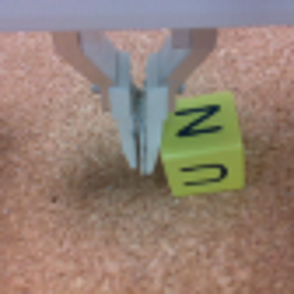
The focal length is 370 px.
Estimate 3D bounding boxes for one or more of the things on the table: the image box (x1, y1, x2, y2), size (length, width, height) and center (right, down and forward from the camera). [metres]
yellow letter cube: [161, 91, 245, 196], [0.035, 0.033, 0.037], [0.026, 0.000, 0.175] m

